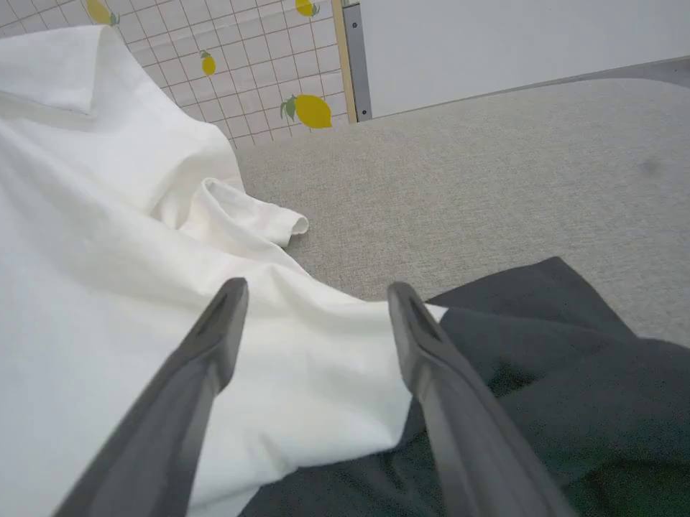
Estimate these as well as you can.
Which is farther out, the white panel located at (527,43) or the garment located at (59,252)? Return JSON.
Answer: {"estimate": "white panel"}
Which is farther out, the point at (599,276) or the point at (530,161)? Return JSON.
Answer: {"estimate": "point at (530,161)"}
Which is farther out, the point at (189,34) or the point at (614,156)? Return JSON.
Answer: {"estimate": "point at (189,34)"}
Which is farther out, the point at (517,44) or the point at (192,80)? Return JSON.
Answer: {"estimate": "point at (517,44)"}
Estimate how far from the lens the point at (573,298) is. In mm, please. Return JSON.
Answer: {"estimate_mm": 169}
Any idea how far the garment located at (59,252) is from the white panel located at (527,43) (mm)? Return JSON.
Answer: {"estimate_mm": 1117}
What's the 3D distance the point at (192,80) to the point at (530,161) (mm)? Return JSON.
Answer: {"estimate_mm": 750}
